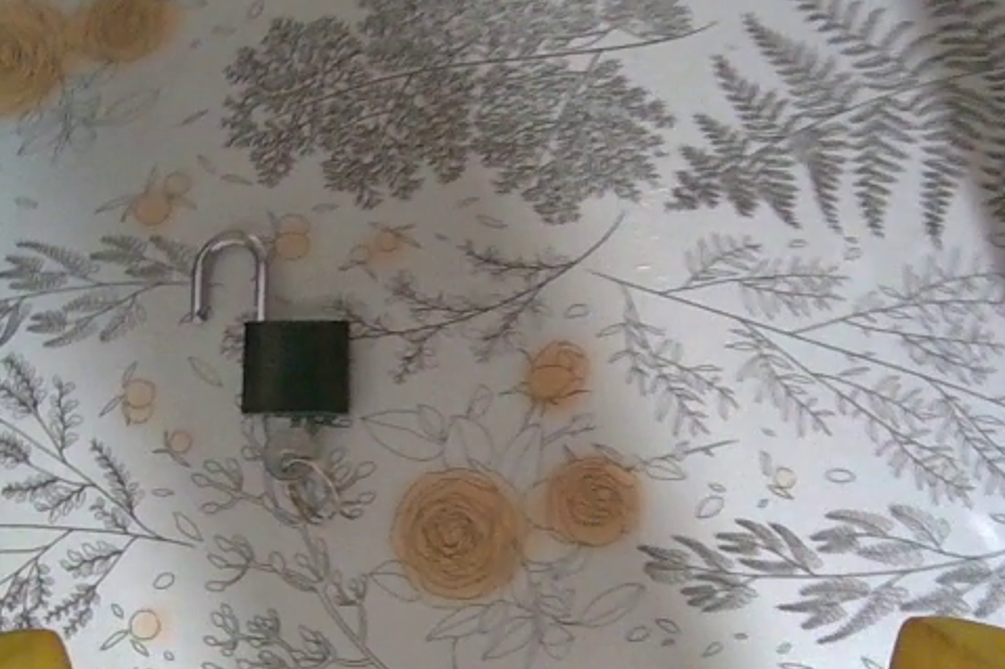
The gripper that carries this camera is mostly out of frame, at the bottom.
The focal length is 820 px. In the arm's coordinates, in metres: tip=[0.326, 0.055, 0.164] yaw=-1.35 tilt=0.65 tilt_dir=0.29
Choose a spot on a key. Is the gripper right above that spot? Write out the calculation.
Key: pixel (294, 462)
Spot straight below the gripper: (505, 582)
Error right in the picture ≈ -0.064 m
Error up in the picture ≈ 0.036 m
Picture right, in the arm's axes = (cos(yaw), sin(yaw)) = (cos(-1.35), sin(-1.35)) = (0.219, -0.976)
Picture up, in the arm's axes = (-sin(yaw), cos(yaw)) = (0.976, 0.219)
Move = error right × picture right + error up × picture up = -0.064 × (0.219, -0.976) + 0.036 × (0.976, 0.219) = (0.021, 0.070) m
New position = tip + move = (0.326, 0.055) + (0.021, 0.070) = (0.347, 0.125) m
Length of the move = √(0.021² + 0.070²) = 0.073 m
Lined up (within 0.02 m)? 0.073 ≥ 0.02, so no
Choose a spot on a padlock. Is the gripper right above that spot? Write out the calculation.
Padlock: pixel (296, 368)
Spot straight below the gripper: (505, 582)
Error right in the picture ≈ -0.060 m
Error up in the picture ≈ 0.063 m
Picture right, in the arm's axes = (cos(yaw), sin(yaw)) = (cos(-1.35), sin(-1.35)) = (0.219, -0.976)
Picture up, in the arm's axes = (-sin(yaw), cos(yaw)) = (0.976, 0.219)
Move = error right × picture right + error up × picture up = -0.060 × (0.219, -0.976) + 0.063 × (0.976, 0.219) = (0.048, 0.072) m
New position = tip + move = (0.326, 0.055) + (0.048, 0.072) = (0.374, 0.127) m
Length of the move = √(0.048² + 0.072²) = 0.087 m
Lined up (within 0.02 m)? 0.087 ≥ 0.02, so no
